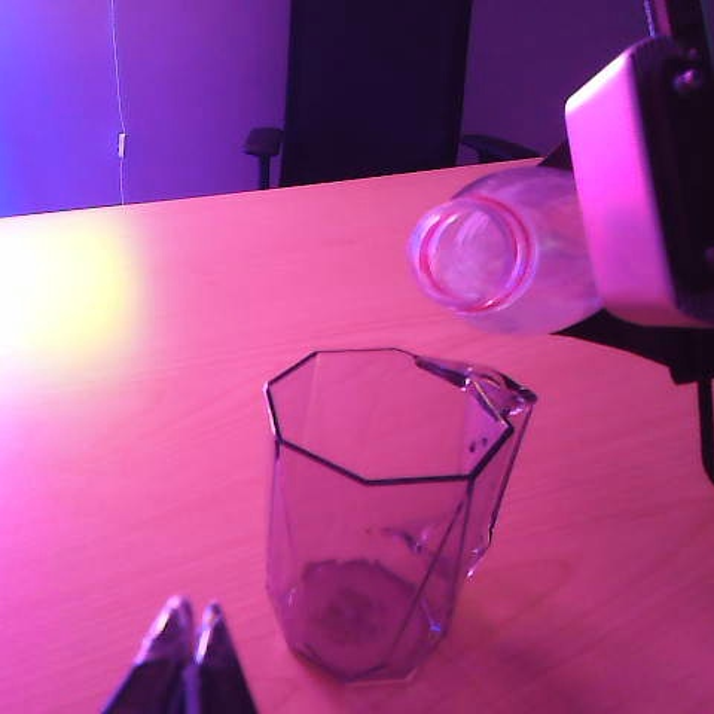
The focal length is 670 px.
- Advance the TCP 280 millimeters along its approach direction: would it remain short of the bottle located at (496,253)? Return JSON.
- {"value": false}
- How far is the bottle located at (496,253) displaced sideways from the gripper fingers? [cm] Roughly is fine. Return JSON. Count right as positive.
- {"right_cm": 8}
